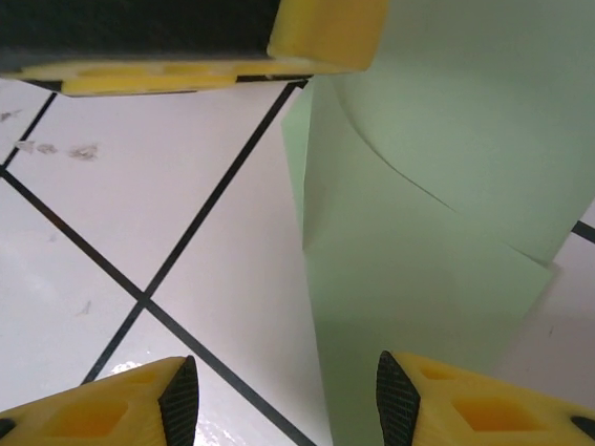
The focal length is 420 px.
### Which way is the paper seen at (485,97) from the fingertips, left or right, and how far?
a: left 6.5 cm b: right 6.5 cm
b

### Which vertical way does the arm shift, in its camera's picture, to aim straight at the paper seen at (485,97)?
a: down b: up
b

